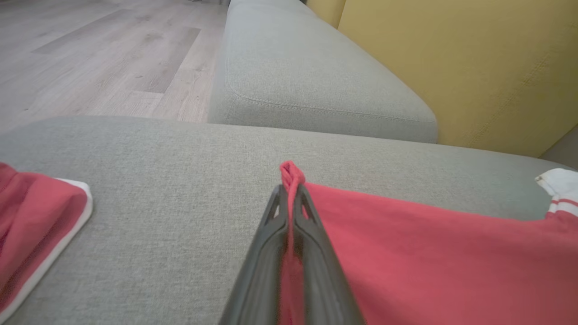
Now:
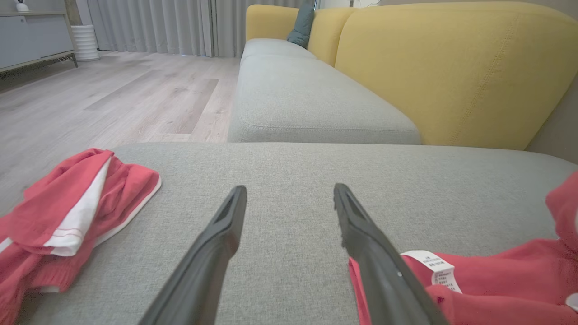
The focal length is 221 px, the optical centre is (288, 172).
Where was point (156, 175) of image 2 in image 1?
[81, 197]
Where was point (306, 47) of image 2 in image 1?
[305, 1]
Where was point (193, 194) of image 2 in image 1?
[148, 236]
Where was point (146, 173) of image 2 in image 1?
[59, 197]
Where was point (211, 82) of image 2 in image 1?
[191, 32]
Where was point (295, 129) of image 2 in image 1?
[300, 108]
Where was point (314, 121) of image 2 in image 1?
[323, 99]
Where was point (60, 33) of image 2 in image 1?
out of view
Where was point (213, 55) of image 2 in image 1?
[195, 0]
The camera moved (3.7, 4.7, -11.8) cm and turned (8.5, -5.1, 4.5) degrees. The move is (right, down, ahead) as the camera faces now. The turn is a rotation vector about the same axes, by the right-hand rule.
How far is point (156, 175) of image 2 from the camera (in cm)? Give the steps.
In image 1: (81, 197)
Lens distortion: too large to triangulate
Depth ≈ 27.2 cm
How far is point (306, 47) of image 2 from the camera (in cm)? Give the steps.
In image 1: (305, 1)
Lens distortion: small
Corrected for the turn = (305, 1) rotated by (-8.5, 5.1, -4.5) degrees = (311, 46)
Parallax in x = 311 - 306 = 5 px, too small to triangulate
Depth ≈ 217.5 cm
